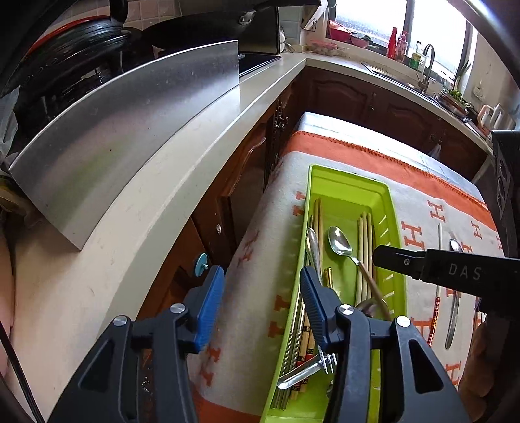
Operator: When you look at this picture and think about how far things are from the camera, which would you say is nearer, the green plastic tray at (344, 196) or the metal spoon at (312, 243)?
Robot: When the green plastic tray at (344, 196) and the metal spoon at (312, 243) are compared by distance to the camera, the closer is the metal spoon.
